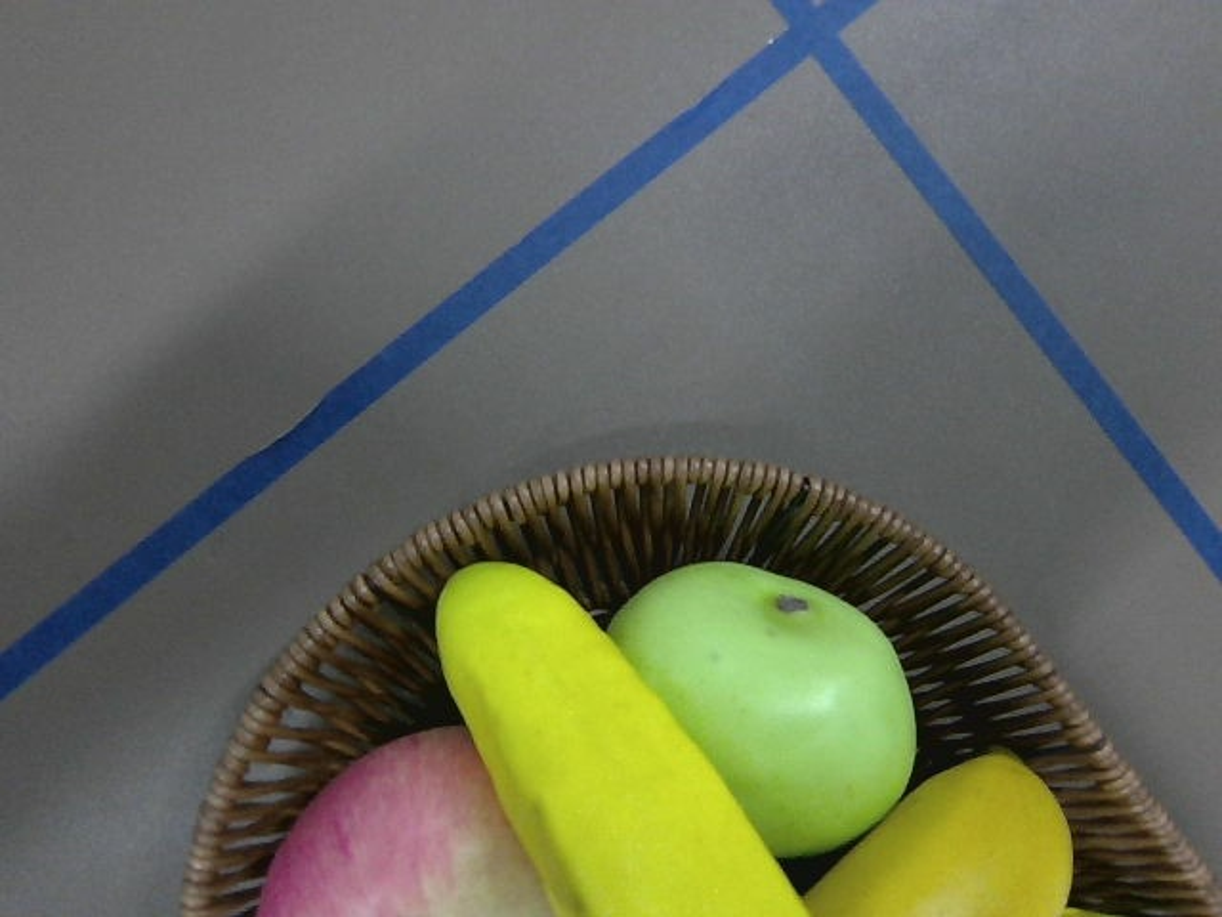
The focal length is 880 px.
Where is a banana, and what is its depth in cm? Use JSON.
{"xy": [631, 826], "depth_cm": 14.9}
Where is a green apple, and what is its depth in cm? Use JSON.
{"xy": [774, 673], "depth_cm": 19.3}
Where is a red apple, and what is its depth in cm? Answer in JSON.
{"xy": [405, 835], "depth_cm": 17.7}
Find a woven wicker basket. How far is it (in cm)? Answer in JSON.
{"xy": [354, 682], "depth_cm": 22.5}
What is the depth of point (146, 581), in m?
0.24
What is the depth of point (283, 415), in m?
0.25
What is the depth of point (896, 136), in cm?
26.3
